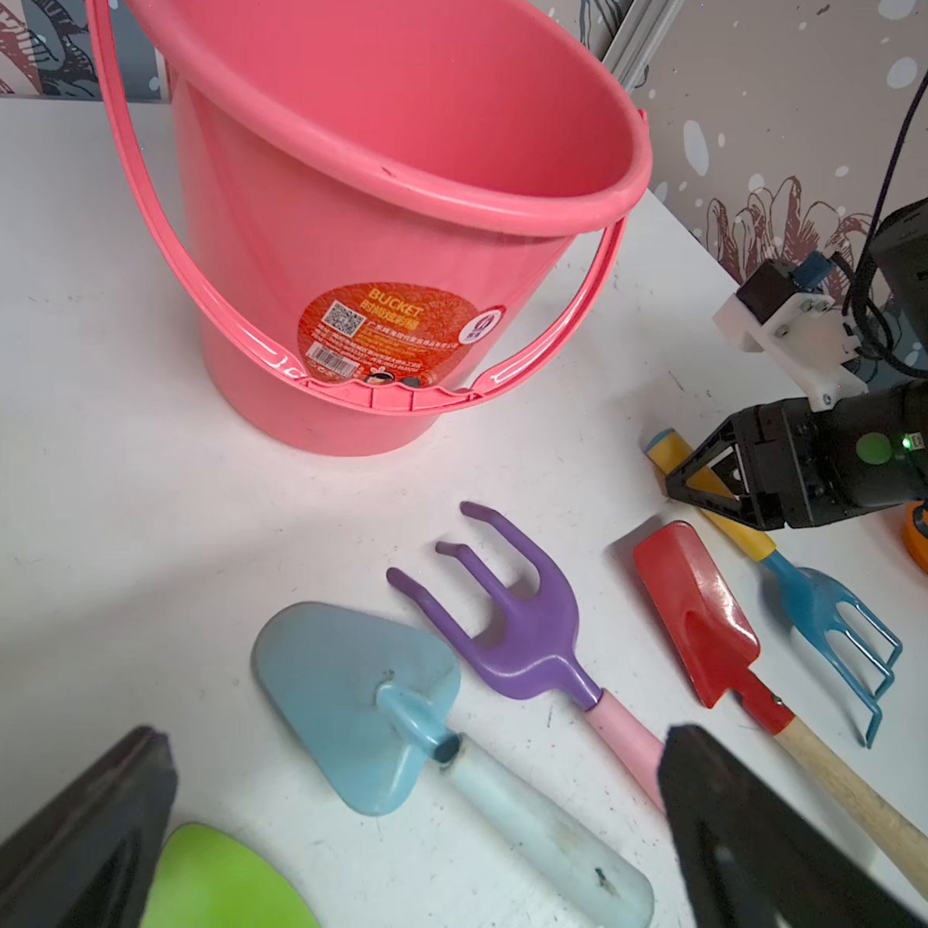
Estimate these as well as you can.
Looking at the green blade at [224, 883], you'd find the gripper off to the right in this shot.
Along the image's vertical axis, the light-blue shovel at [359, 705] is displaced from the green blade at [224, 883] in this direction: up.
Sideways direction for the light-blue shovel at [359, 705] to reach alignment with the gripper, in image terms: right.
